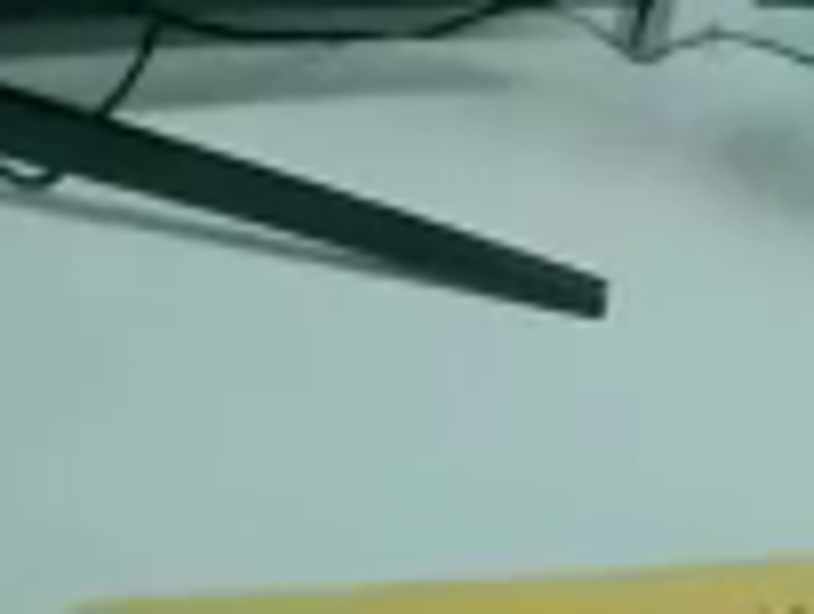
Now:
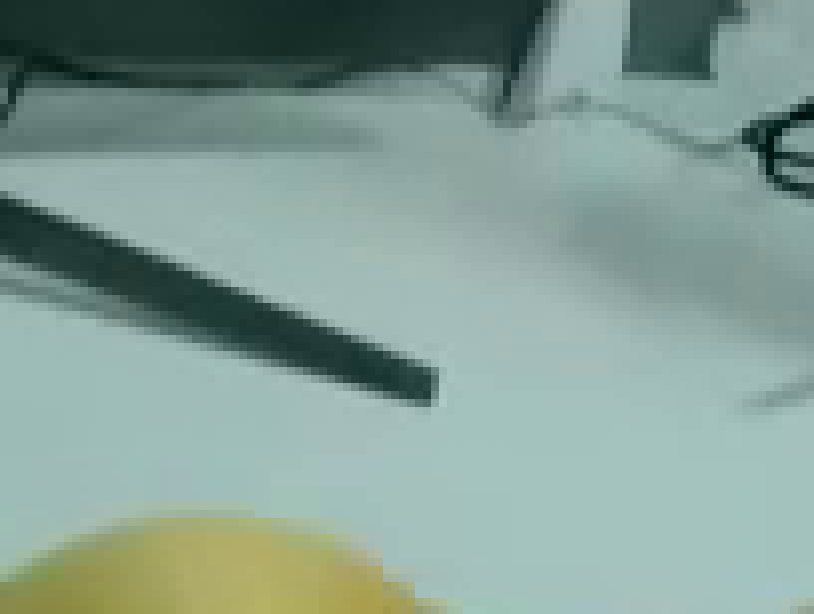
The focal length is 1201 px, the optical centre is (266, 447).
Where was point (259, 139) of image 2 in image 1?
[395, 84]
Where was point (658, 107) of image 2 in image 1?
[795, 35]
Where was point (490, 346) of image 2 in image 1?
[655, 262]
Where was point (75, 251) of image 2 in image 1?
[232, 183]
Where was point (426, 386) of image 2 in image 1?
[598, 299]
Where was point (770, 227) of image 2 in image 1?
out of view
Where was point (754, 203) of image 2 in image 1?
out of view
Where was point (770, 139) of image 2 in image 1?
out of view
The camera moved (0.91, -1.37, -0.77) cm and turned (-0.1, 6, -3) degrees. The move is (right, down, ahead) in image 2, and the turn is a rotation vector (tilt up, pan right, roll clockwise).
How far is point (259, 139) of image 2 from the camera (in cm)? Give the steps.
In image 1: (395, 84)
Lens distortion: too large to triangulate
Depth ≈ 36.2 cm
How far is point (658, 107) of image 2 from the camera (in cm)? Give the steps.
In image 1: (795, 35)
Lens distortion: too large to triangulate
Depth ≈ 44.7 cm
